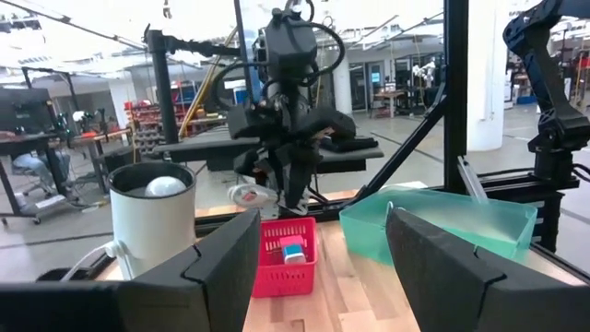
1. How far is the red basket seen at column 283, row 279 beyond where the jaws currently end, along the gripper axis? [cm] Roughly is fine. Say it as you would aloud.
Twenty-three centimetres.
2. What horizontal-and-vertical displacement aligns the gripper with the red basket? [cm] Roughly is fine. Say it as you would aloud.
Three centimetres to the left, then twenty-three centimetres down.
